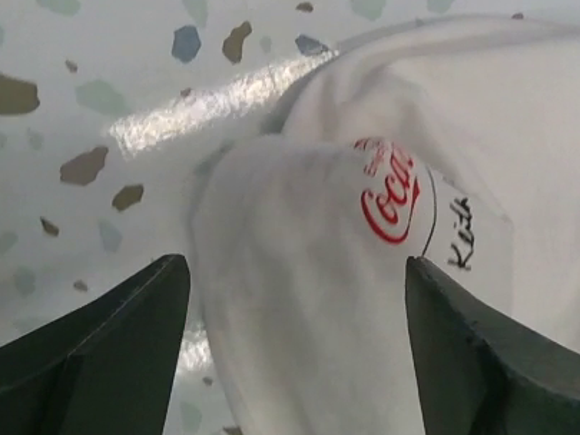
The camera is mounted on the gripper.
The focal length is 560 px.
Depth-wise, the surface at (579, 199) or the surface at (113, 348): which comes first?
The surface at (113, 348).

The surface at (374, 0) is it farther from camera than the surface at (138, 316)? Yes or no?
Yes.

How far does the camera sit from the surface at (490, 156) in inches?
Roughly 10.9 inches.

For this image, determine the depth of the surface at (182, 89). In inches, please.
Roughly 9.3 inches.

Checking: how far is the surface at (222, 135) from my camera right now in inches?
Roughly 9.6 inches.

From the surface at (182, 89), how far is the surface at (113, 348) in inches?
Roughly 6.2 inches.

